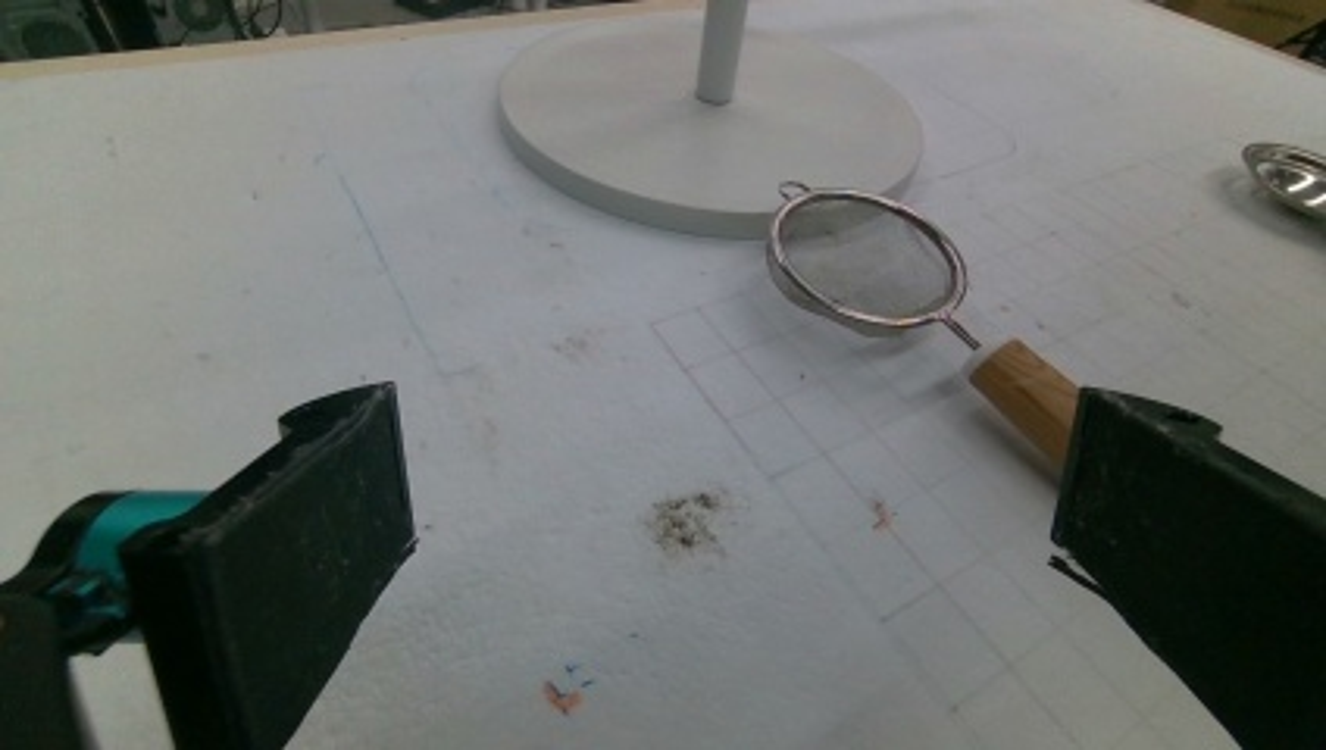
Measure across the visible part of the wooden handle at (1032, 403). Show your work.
Physical span ≈ 2.0 cm
Opposite edges: (1012, 424), (1061, 375)
Apparent span = √((1061 − 1012)² + (424 − 375)²) = 69 px
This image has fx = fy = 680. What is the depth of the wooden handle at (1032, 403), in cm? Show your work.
Depth = focal length × physical span / apparent span = 680 × 2.0 / 69 = 19.7 cm
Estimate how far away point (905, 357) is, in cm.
23.7
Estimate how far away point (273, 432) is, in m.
0.19
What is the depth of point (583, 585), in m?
0.17
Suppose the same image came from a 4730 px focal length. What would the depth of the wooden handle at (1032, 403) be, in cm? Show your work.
Depth = focal length × physical span / apparent span = 4730 × 2.0 / 69 = 137.1 cm
